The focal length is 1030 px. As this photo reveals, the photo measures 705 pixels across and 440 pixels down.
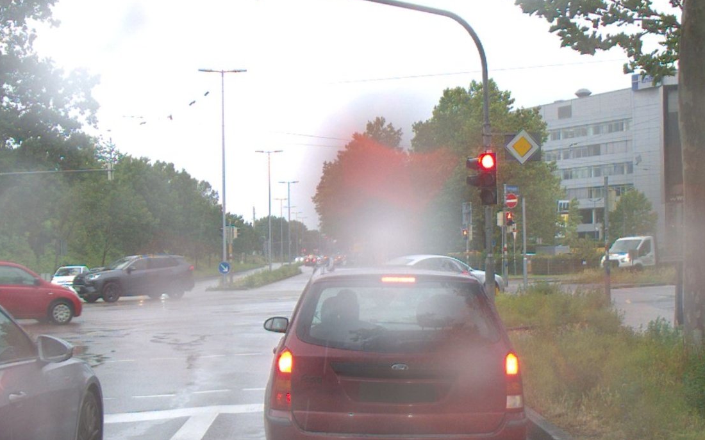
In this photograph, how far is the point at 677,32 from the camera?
711 cm

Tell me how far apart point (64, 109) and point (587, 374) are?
61478 millimetres

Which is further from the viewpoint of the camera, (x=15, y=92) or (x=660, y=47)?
(x=15, y=92)

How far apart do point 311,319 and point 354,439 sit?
71 cm

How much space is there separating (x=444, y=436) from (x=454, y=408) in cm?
17

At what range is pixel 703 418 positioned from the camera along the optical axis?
822 centimetres

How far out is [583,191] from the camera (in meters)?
7.27

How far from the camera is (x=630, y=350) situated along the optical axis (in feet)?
39.9

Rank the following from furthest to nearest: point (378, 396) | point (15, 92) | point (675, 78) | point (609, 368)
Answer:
point (15, 92) → point (609, 368) → point (675, 78) → point (378, 396)

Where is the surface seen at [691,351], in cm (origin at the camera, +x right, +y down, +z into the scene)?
(344, 128, 1042)

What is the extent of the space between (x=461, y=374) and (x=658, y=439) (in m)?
2.44

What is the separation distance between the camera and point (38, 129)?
64261 mm

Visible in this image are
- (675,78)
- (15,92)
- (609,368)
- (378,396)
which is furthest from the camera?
(15,92)

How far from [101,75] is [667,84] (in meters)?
62.8

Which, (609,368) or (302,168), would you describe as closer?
(302,168)

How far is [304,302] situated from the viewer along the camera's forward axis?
6125 millimetres

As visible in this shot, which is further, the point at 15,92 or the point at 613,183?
the point at 15,92

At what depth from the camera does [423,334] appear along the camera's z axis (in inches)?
240

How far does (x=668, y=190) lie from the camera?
7068mm

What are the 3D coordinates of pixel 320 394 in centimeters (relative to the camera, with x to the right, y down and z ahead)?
(-19, 98, 602)

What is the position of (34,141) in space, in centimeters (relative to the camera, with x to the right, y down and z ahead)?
(-1847, -434, 6034)

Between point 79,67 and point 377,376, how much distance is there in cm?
6153

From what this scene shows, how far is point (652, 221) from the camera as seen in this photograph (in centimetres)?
706
